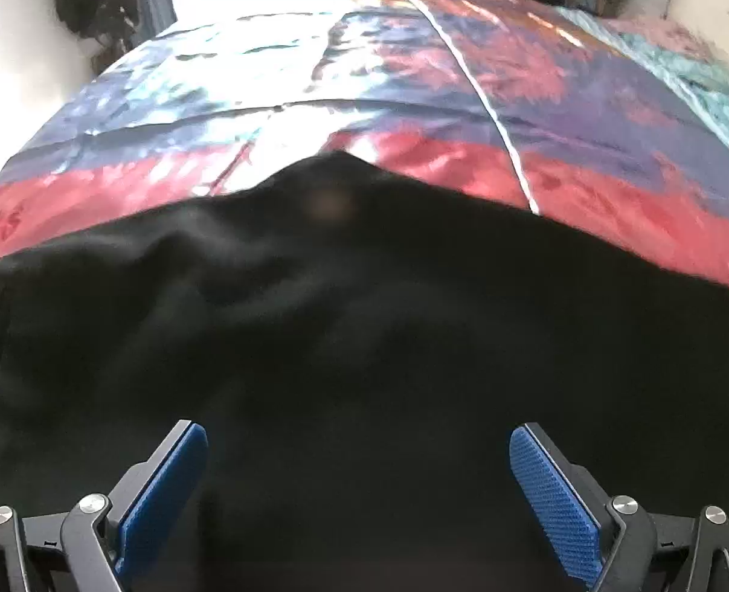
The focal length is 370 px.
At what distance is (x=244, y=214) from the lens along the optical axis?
6.70 inches

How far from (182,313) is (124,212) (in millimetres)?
145

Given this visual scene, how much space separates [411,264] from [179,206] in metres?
0.12

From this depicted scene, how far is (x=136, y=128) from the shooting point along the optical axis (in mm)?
306

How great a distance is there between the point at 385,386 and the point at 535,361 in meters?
0.06

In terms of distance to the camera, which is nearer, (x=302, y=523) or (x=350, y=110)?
(x=302, y=523)

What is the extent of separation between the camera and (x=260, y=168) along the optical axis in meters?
0.25

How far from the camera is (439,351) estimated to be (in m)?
0.14

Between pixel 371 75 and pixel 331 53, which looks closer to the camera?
pixel 371 75

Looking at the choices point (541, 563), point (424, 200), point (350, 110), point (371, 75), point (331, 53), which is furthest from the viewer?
point (331, 53)

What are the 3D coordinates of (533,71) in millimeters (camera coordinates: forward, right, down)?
(429, 244, -328)

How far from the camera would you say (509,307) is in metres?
0.15

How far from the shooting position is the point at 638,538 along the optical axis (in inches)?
1.87

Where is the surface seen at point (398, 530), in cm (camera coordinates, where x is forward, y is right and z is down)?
(9.8, 1.1, 7.2)

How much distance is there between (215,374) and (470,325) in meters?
0.10

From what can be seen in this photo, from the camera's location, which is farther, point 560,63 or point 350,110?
point 560,63

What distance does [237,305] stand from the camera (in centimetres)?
14.3

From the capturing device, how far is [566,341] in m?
0.14

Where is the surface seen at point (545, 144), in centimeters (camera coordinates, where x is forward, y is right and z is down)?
(28.5, 16.0, -13.7)

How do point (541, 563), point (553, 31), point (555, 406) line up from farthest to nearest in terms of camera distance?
point (553, 31), point (555, 406), point (541, 563)

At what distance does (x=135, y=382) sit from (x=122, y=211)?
16.3 cm

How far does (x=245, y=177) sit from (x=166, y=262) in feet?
0.36

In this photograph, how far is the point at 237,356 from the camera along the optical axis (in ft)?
0.43
